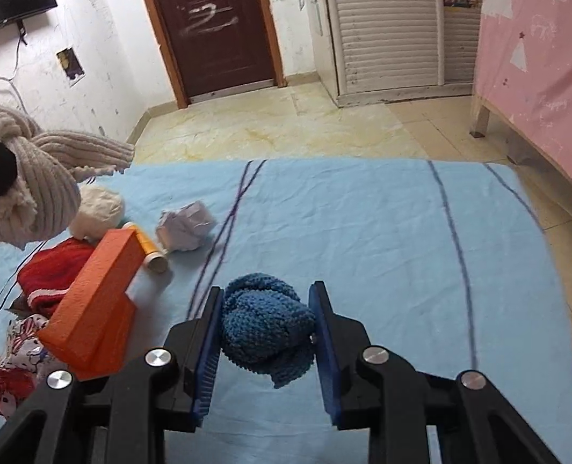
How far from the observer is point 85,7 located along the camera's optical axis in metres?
1.482

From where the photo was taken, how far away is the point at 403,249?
210mm

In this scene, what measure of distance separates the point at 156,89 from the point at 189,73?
0.316m

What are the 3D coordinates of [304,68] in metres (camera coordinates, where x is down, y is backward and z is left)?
(-1.315, -2.434, -0.162)

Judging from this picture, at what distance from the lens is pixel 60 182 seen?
4.13 inches

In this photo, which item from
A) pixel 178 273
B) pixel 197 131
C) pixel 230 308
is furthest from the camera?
pixel 197 131

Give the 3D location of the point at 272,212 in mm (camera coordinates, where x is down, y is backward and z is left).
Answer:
(-15, -257, 11)

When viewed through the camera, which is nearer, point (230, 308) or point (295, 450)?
point (230, 308)

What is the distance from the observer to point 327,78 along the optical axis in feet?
6.995

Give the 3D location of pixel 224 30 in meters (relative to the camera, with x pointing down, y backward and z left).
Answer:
(-1.546, -2.157, 0.453)

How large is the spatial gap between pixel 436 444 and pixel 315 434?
6.1cm

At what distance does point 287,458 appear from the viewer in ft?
0.424

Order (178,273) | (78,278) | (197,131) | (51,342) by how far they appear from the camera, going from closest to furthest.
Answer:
(51,342), (78,278), (178,273), (197,131)

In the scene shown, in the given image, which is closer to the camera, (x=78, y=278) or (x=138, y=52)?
(x=78, y=278)

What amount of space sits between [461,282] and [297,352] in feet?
0.441

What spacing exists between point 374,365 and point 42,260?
0.260 m

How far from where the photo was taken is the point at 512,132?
4.731 ft

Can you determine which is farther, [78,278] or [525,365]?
[78,278]

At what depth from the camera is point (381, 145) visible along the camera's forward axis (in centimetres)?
167.2

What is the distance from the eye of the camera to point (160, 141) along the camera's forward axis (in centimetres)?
212.1

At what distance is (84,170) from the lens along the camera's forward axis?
0.121m

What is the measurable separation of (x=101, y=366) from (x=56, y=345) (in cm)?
3.1

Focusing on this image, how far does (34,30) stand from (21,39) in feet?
0.436
